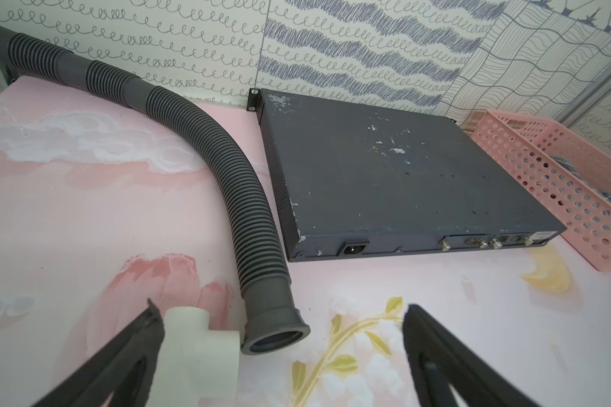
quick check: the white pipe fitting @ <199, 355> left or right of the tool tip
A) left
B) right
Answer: A
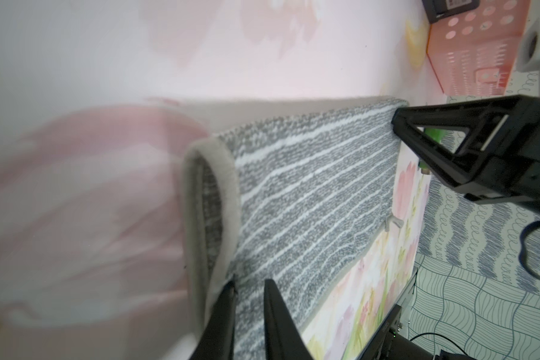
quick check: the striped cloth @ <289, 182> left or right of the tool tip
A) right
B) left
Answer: A
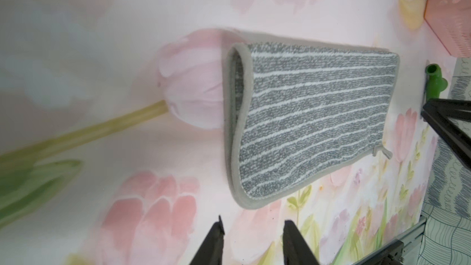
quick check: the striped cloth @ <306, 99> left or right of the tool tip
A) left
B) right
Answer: B
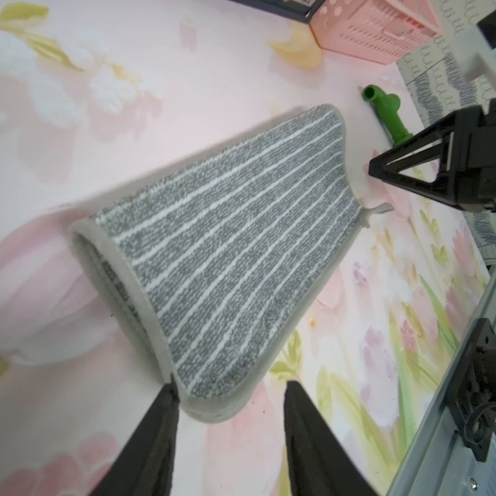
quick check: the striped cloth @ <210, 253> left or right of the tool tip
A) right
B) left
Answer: B
